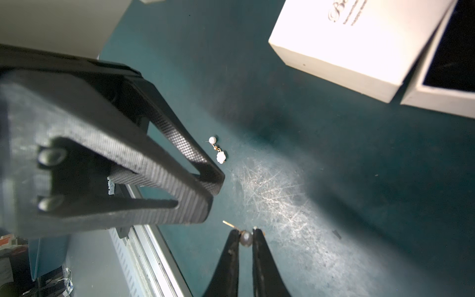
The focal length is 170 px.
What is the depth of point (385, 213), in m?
0.106
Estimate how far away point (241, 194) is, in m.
0.168
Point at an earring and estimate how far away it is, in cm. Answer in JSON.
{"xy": [221, 156], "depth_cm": 18.1}
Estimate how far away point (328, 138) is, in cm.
12.5
